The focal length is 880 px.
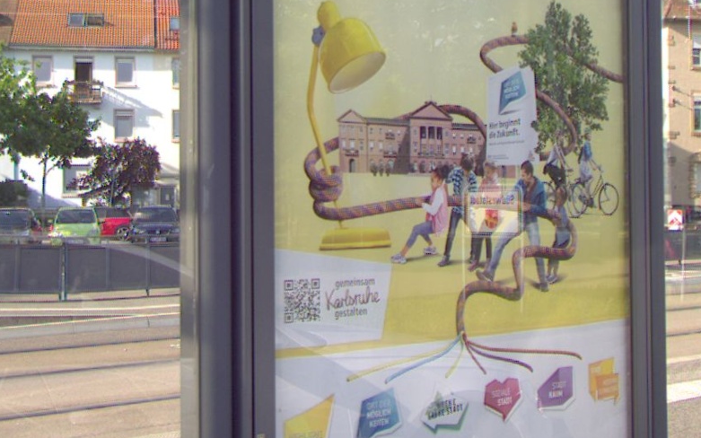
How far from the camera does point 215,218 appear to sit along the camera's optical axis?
1.66 metres

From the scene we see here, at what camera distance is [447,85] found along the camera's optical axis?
6.94ft

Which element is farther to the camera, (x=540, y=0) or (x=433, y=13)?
(x=540, y=0)

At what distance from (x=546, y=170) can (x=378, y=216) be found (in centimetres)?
58

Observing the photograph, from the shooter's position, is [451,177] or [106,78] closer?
[106,78]

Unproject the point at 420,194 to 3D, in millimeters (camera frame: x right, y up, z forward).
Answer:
(155, 57, 2058)

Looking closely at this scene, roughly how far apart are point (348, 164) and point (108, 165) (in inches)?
20.0

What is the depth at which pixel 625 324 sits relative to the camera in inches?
449

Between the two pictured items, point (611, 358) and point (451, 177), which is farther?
point (611, 358)

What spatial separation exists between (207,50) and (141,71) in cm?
15

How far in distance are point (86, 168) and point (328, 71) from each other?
60cm

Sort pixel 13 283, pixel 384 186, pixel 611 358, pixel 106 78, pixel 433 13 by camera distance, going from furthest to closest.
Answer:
pixel 13 283 > pixel 611 358 > pixel 433 13 > pixel 384 186 > pixel 106 78

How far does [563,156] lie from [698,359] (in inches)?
198

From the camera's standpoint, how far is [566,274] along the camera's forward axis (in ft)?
7.74

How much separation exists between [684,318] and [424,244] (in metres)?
10.9

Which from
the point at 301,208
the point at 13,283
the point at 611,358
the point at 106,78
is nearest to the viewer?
the point at 106,78

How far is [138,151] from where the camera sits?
1643 millimetres

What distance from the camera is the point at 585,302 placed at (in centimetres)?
1337

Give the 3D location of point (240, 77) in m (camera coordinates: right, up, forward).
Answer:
(-0.20, 0.25, 1.61)

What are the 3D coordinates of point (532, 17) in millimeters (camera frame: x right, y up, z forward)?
(455, 493, 2289)

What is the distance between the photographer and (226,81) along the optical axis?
1643 millimetres

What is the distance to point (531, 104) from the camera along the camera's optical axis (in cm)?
228

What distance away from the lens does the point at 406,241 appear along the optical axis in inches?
76.9
